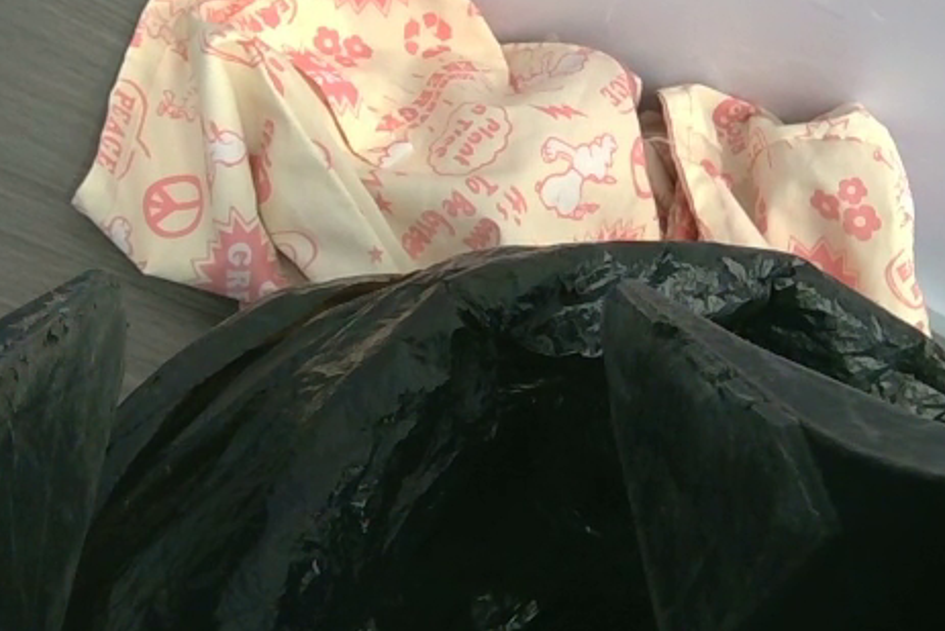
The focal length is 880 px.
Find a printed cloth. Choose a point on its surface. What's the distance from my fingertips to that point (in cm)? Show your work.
Where the fingertips would meet: pixel (360, 297), depth ≈ 14.9 cm
Printed cloth: pixel (335, 139), depth ≈ 38.3 cm
Forward = object depth - fingertip depth = 38.3 - 14.9 = 23.4 cm
Right of the fingertips ≈ -1.4 cm
Down from the fingertips ≈ -4.0 cm
Distance = sqrt(forward^2 + right^2 + down^2) = sqrt(23.4^2 + (-1.4)^2 + (-4.0)^2) = 23.8 cm
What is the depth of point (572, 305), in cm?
15.2
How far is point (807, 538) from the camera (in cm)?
7.8
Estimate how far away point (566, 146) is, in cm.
40.2
